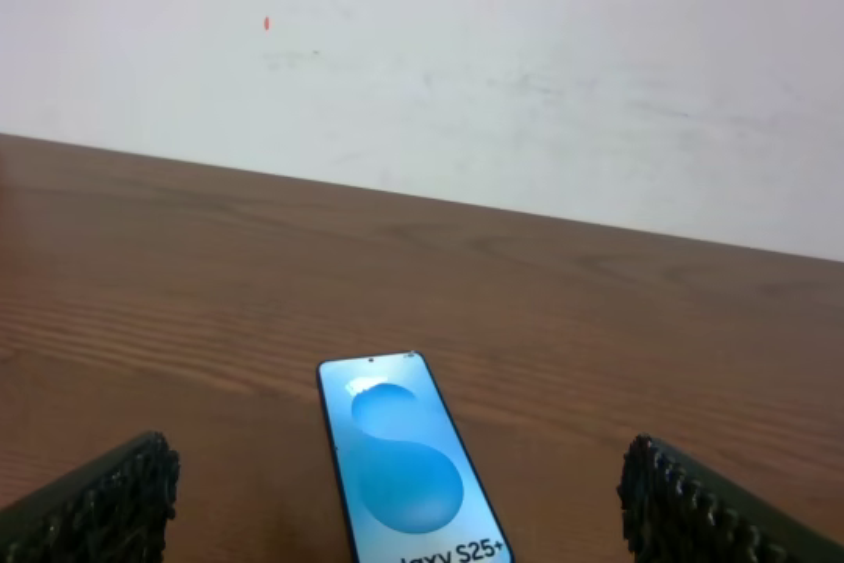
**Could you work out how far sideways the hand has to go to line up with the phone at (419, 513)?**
0.3 inches to the right

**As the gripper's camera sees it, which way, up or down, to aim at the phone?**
Down

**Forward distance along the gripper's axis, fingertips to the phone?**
~4.2 inches

